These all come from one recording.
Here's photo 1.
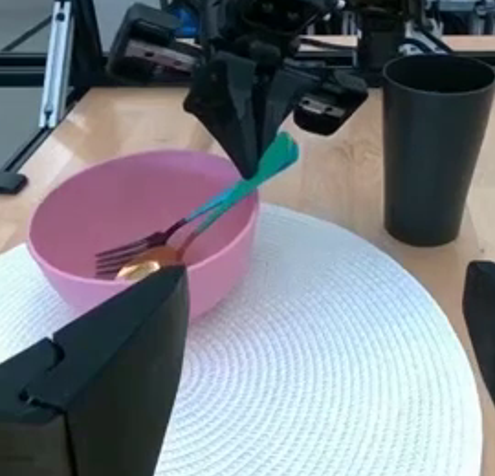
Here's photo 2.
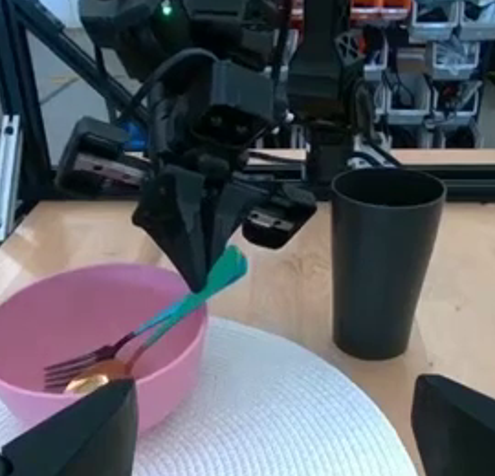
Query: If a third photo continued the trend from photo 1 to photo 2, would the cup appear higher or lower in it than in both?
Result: lower
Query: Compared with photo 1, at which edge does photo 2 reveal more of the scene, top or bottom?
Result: top
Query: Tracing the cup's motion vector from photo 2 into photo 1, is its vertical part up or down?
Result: up
